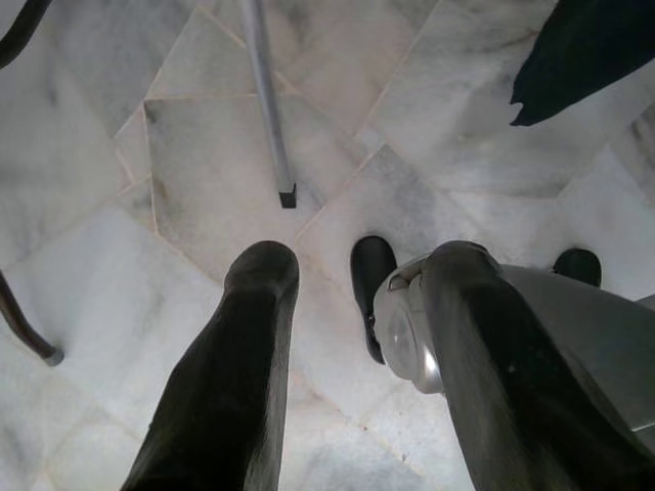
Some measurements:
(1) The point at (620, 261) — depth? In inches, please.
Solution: That's 23.6 inches.
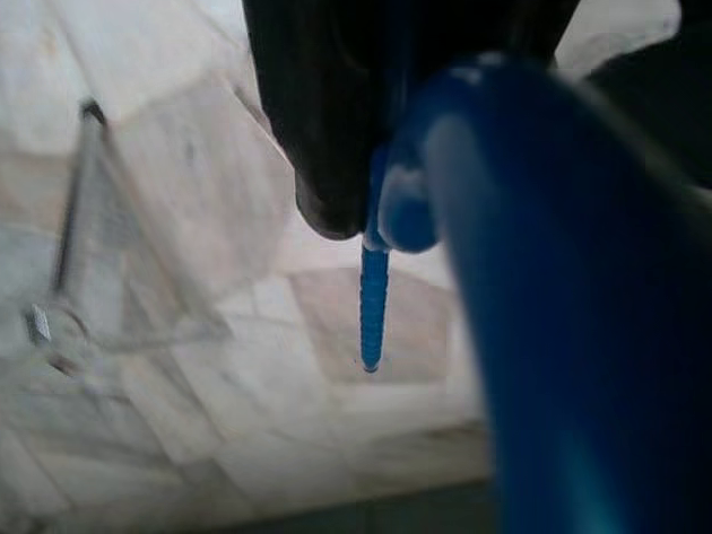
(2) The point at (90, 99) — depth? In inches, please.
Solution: That's 26.8 inches.
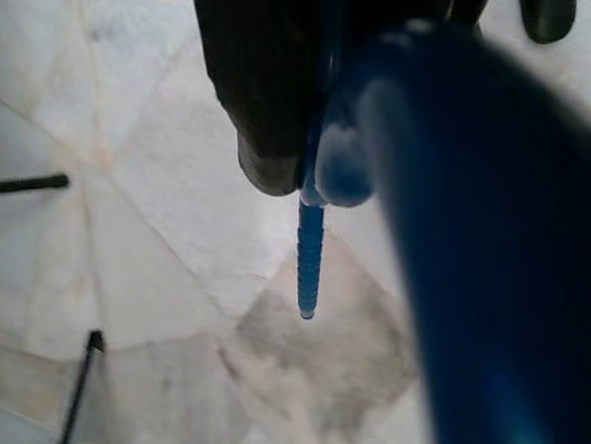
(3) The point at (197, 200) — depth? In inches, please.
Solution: That's 26.5 inches.
